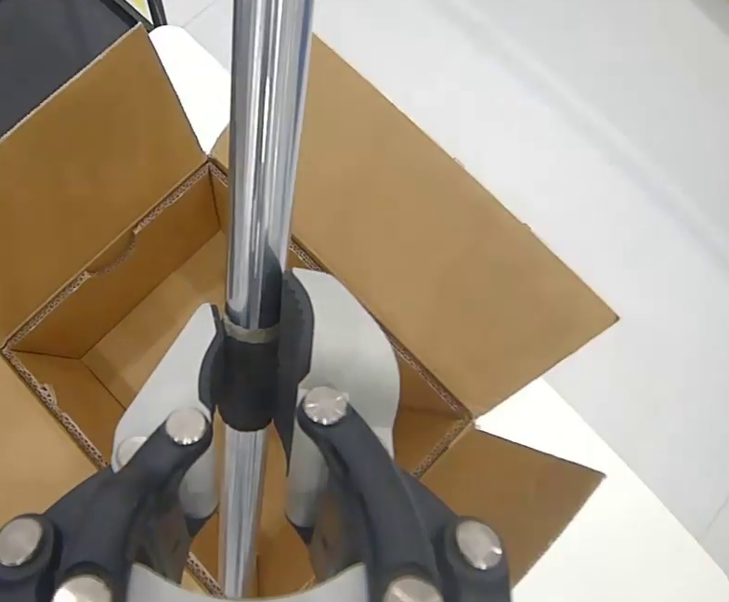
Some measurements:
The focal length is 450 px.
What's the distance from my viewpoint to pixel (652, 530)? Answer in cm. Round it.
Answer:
Approx. 57 cm
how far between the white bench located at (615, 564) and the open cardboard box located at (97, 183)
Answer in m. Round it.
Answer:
Approx. 0.65 m
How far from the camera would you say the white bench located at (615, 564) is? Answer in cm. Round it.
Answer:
Approx. 55 cm
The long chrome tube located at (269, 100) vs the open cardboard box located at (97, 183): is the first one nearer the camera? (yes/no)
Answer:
Yes
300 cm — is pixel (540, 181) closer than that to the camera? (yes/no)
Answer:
Yes
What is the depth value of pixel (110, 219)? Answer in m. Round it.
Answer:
Approx. 0.32 m
